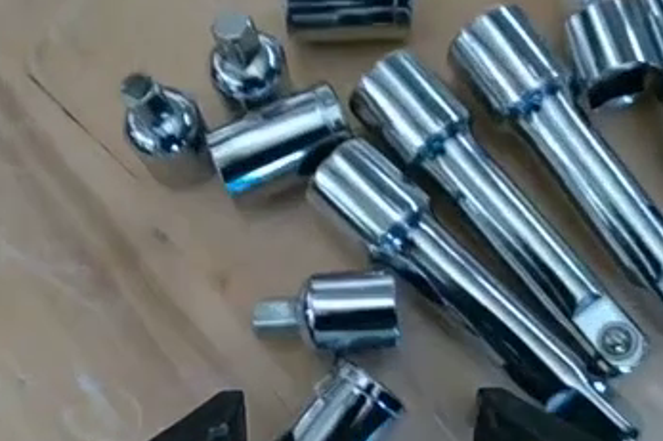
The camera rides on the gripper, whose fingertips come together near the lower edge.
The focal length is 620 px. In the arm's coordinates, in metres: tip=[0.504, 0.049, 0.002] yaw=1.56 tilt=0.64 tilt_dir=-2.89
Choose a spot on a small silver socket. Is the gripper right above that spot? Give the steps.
Small silver socket: at (335, 428)
Where the gripper would land: (369, 414)
Gap right in the image ≈ -0.005 m
Gap up in the image ≈ -0.003 m
Image right, in the arm's axes = (cos(yaw), sin(yaw)) = (cos(1.56), sin(1.56)) = (0.011, 1.000)
Image up, in the arm's axes = (-sin(yaw), cos(yaw)) = (-1.000, 0.011)
Move = gap right × image right + gap up × image up = -0.005 × (0.011, 1.000) + (-0.003) × (-1.000, 0.011) = (0.003, -0.005) m
Target = tip + move = (0.504, 0.049) + (0.003, -0.005) = (0.507, 0.044) m
Length of the move = √(0.003² + (-0.005)²) = 0.006 m
Lined up (within 0.02 m)? 0.006 < 0.02, so yes
